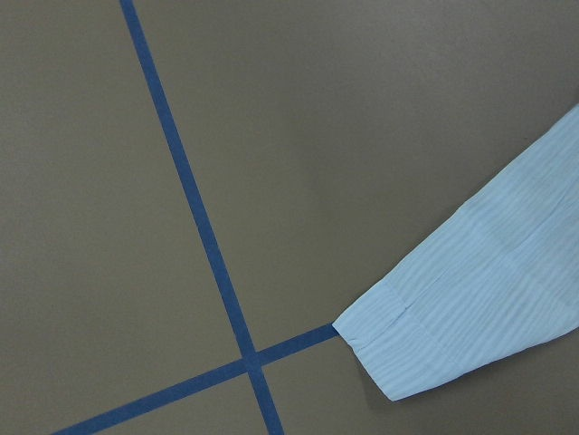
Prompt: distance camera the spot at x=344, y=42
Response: approx. 33.5 cm

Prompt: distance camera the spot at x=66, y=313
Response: approx. 28.8 cm

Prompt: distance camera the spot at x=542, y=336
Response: approx. 28.7 cm

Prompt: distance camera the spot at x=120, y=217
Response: approx. 30.2 cm

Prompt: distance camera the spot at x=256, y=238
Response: approx. 30.2 cm

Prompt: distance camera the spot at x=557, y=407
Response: approx. 28.6 cm

